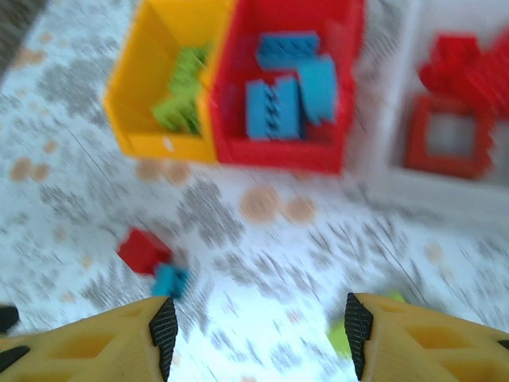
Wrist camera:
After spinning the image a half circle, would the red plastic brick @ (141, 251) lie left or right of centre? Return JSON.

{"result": "right"}

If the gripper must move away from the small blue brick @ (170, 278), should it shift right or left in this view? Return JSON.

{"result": "right"}

